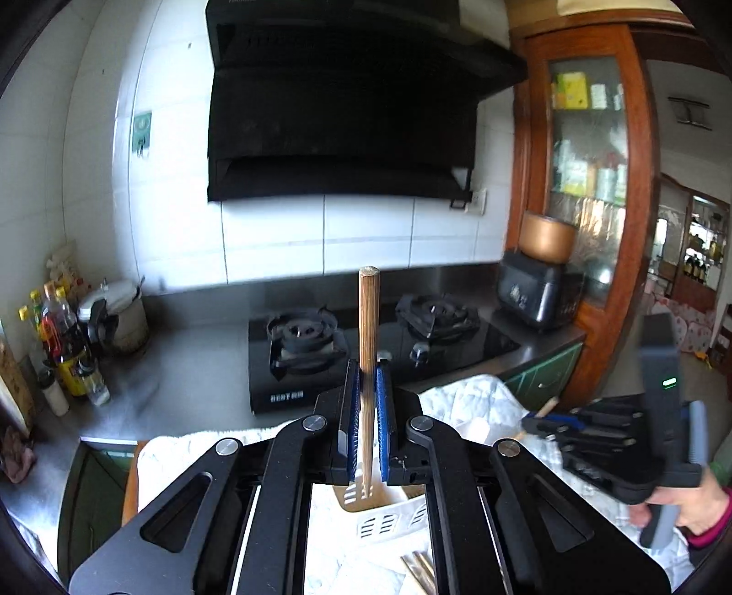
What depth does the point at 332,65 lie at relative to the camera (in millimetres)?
592

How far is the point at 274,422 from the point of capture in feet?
1.57

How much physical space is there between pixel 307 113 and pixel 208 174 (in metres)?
0.32

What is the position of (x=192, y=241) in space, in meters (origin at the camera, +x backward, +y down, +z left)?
(-0.743, -0.170, 0.551)

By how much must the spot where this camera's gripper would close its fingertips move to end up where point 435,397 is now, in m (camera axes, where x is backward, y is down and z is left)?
(-0.403, 0.169, -0.134)

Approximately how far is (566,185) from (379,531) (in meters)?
1.27

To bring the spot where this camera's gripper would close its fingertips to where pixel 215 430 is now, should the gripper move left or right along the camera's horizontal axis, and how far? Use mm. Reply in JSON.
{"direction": "left", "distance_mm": 294}

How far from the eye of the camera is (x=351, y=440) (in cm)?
7.5

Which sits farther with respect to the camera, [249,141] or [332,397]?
[249,141]

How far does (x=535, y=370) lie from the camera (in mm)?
718

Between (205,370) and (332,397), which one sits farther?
(205,370)

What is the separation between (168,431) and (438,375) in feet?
2.01

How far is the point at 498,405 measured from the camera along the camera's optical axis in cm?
49.9

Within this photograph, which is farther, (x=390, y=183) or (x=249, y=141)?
(x=390, y=183)

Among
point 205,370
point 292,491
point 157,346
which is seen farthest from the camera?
point 157,346

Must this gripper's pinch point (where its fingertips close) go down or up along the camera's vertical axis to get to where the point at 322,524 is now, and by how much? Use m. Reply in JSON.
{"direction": "down", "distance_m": 0.269}

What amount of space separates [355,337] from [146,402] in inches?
23.07

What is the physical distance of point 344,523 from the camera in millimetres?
208

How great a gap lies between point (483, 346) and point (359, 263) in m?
0.50

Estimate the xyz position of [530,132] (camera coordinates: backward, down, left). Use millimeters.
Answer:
(-935, -718, -703)

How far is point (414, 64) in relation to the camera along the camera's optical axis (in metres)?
0.60

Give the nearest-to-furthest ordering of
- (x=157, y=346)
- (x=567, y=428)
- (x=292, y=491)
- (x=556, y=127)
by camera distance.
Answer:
(x=292, y=491) → (x=567, y=428) → (x=157, y=346) → (x=556, y=127)

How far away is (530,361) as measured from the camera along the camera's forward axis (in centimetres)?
69.3

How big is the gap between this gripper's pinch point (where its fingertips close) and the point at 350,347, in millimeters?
623

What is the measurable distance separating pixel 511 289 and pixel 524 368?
316 millimetres

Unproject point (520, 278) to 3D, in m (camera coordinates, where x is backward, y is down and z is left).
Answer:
(-0.859, -0.058, -0.511)

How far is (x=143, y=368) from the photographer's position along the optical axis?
55.1 centimetres
